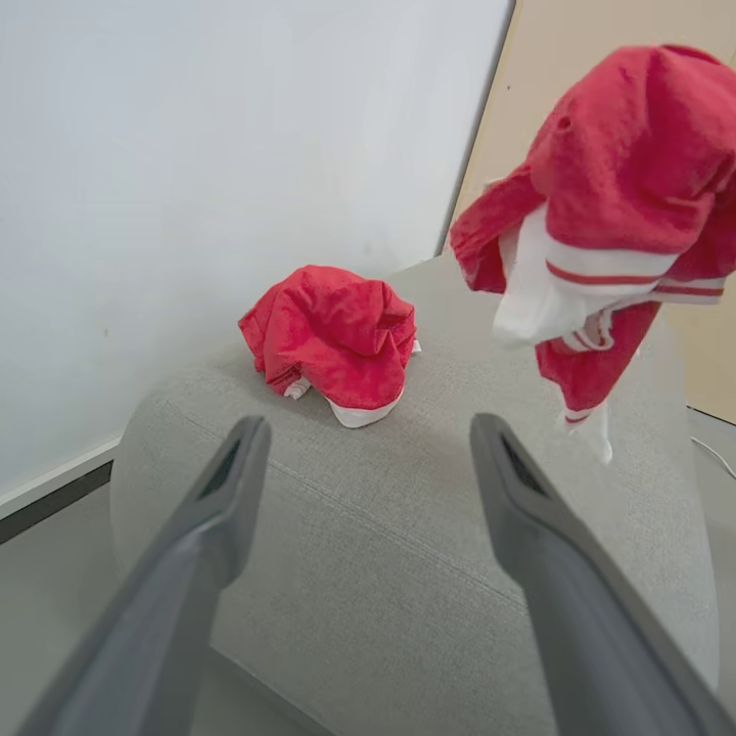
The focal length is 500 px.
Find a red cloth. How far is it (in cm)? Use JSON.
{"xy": [328, 328], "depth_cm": 45.4}
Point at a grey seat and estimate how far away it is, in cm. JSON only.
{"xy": [373, 622], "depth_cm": 38.0}
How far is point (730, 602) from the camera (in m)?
0.89
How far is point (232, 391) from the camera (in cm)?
46.5
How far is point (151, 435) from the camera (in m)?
0.46
